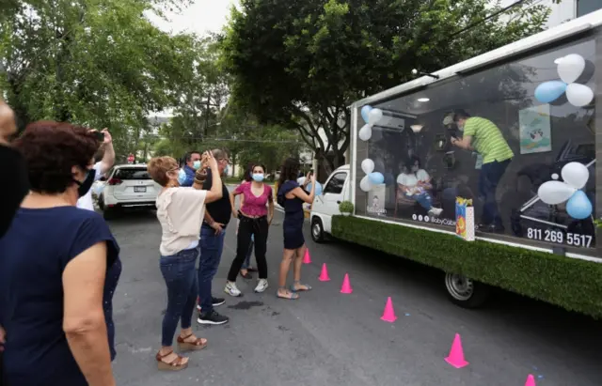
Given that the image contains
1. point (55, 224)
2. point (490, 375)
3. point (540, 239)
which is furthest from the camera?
point (540, 239)

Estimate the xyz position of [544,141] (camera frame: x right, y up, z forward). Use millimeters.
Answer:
(2429, 517, 3578)

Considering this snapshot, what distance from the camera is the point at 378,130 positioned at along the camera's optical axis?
5617 millimetres

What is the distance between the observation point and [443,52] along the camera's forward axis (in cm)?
855

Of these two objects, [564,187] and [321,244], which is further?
[321,244]

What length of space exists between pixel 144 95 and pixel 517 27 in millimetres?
10519

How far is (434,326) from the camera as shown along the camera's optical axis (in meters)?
3.66

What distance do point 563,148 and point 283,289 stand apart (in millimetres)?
3346

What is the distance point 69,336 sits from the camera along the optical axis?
3.66 ft

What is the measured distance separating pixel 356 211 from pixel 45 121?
5123 mm

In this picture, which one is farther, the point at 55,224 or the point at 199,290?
the point at 199,290

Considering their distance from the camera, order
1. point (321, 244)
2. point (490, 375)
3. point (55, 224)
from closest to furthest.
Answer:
point (55, 224) → point (490, 375) → point (321, 244)

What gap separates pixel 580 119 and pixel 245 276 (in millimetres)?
4317

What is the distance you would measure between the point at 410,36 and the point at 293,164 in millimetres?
5940

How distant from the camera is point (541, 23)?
29.4ft

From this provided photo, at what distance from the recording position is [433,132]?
4.77 metres

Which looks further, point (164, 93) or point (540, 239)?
point (164, 93)

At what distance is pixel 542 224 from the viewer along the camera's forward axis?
11.0ft

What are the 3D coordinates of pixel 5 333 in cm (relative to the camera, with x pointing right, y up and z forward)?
(-97, -46, 118)

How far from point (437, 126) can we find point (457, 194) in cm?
99

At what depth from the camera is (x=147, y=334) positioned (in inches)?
137

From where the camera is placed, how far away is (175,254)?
274 centimetres

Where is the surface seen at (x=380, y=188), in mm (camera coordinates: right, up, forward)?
(1236, 73, 5570)
